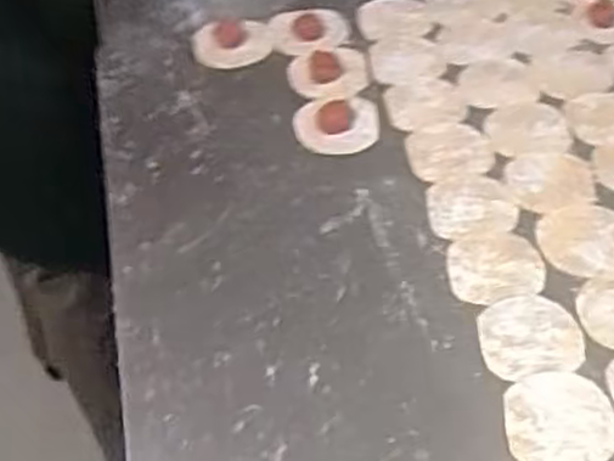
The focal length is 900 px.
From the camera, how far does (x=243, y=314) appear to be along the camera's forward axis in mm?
728

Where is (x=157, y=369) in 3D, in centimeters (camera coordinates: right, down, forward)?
(-11.4, 10.6, 70.6)

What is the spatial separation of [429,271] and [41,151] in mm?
687

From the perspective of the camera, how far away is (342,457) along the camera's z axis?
2.101 feet

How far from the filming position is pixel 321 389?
0.681 metres

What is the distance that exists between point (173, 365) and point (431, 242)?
240 millimetres

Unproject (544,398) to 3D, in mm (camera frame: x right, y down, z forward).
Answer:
(174, 123, 652)

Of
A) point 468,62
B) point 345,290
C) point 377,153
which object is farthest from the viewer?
point 468,62

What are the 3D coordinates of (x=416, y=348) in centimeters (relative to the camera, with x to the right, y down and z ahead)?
(8.6, 9.2, 70.0)

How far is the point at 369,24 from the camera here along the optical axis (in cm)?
100.5

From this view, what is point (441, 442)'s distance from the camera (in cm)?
63.7

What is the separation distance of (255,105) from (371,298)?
0.870 feet

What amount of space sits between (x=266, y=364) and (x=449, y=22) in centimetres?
49.5

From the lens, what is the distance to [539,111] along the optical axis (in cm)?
88.2

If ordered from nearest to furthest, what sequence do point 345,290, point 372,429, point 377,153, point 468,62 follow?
point 372,429, point 345,290, point 377,153, point 468,62

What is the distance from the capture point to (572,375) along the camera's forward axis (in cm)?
66.6

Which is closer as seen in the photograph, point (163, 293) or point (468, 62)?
point (163, 293)

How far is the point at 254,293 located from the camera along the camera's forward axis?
2.442 feet

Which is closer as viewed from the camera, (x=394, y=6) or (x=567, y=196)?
(x=567, y=196)

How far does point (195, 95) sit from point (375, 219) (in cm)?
25.1

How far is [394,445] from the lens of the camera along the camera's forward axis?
639 millimetres

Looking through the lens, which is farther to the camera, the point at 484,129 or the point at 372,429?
the point at 484,129

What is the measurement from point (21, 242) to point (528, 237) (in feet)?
2.644
